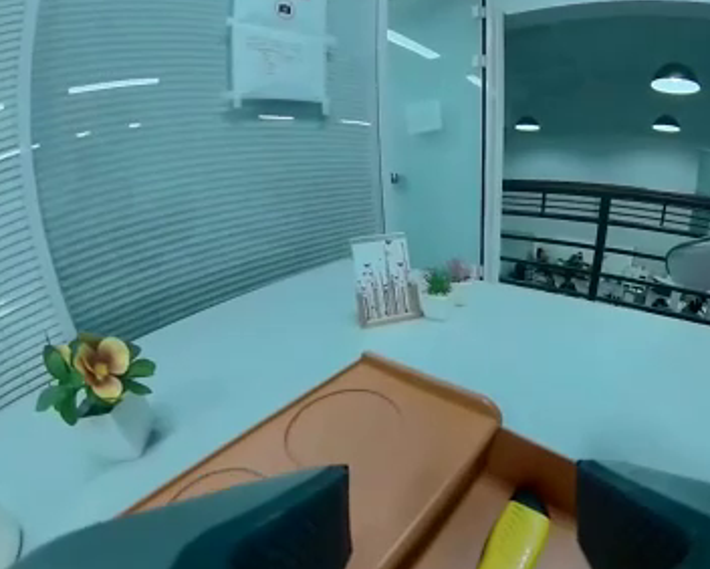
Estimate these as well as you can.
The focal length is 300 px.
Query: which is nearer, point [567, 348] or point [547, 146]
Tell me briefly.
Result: Point [567, 348] is closer to the camera.
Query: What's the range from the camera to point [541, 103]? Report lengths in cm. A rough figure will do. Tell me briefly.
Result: 459 centimetres or so.
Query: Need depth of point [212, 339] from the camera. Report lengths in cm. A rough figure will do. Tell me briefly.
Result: The depth is 53 centimetres.
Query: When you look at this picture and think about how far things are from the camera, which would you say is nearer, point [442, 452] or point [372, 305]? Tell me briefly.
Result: Pretty sure it's point [442, 452].
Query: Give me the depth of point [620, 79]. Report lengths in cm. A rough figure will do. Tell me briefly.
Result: It's about 320 centimetres away.
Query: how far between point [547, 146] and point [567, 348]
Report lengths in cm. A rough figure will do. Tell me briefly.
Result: It's about 615 centimetres.
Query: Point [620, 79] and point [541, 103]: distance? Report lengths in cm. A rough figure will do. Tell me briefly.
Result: Just about 154 centimetres.
